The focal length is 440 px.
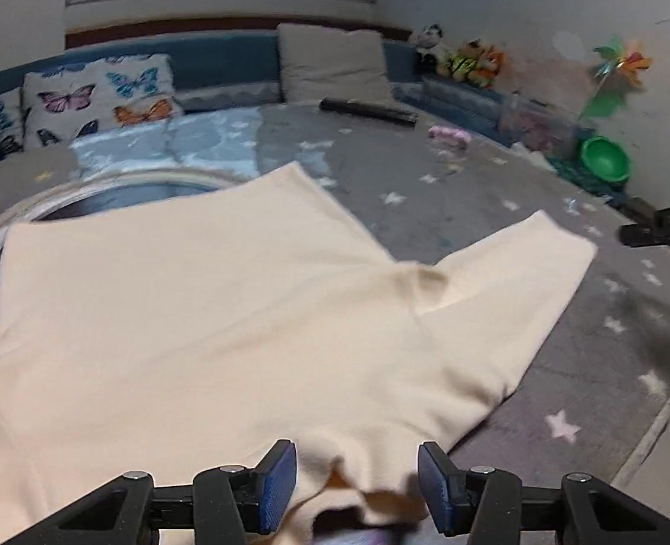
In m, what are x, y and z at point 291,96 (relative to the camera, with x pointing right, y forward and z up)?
(-0.212, 1.981, 0.844)

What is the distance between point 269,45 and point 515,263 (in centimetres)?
195.7

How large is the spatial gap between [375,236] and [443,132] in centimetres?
37.2

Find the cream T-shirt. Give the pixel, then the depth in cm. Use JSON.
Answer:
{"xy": [214, 330], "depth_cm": 24.7}

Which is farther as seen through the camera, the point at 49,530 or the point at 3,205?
the point at 3,205

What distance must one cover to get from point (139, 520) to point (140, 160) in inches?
18.90

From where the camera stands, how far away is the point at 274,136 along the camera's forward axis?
57.0cm

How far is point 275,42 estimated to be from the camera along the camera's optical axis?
190.8 cm

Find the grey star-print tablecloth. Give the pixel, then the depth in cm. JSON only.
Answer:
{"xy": [580, 355], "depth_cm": 27.0}

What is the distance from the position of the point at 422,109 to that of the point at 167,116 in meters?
1.393

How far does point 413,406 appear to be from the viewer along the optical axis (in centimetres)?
19.8

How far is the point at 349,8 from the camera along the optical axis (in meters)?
2.730

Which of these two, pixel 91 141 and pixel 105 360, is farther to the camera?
pixel 91 141

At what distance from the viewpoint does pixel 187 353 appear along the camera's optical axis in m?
0.231

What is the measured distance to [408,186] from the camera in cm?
47.2

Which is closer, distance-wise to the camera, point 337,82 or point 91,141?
point 91,141

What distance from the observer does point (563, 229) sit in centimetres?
44.7

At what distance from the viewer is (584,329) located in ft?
0.973

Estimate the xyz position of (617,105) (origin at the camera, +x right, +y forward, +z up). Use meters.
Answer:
(1.266, 1.628, 0.832)
